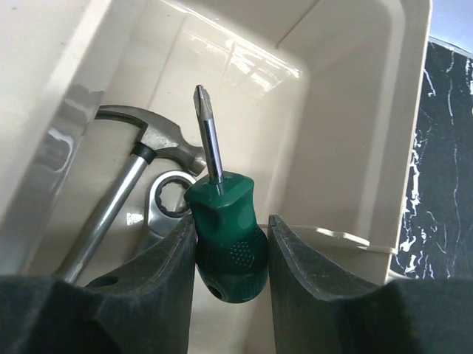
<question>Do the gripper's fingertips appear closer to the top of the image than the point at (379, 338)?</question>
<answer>Yes.</answer>
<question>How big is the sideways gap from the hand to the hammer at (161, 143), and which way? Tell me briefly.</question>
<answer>To be in line with the hammer at (161, 143), the fingertips should slide 4 centimeters left.</answer>
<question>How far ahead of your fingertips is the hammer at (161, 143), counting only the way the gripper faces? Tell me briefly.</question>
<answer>Looking down the gripper's axis, the fingertips are behind the hammer at (161, 143) by 7 centimeters.</answer>
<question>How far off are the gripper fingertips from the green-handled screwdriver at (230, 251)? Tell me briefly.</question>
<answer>The green-handled screwdriver at (230, 251) is located 3 centimeters from the end effector's fingertips.</answer>
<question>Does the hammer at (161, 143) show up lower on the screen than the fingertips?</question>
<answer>No.</answer>
